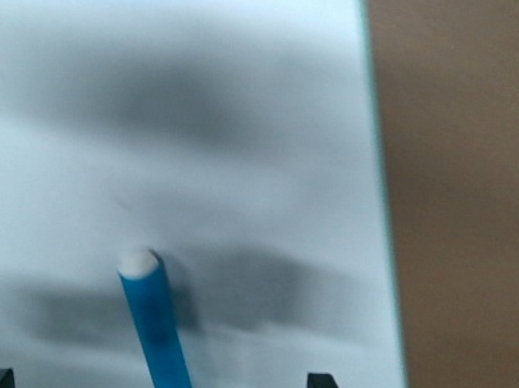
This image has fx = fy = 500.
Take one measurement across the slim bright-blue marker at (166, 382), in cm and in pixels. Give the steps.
Physical size ≈ 1.5 cm
Opposite edges: (154, 386), (189, 376)
Size in the image = sqrt((189 - 154)^2 + (386 - 376)^2) = 36 px
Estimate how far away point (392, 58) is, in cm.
17.3
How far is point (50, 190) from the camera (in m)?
0.188
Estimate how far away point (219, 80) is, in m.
0.174
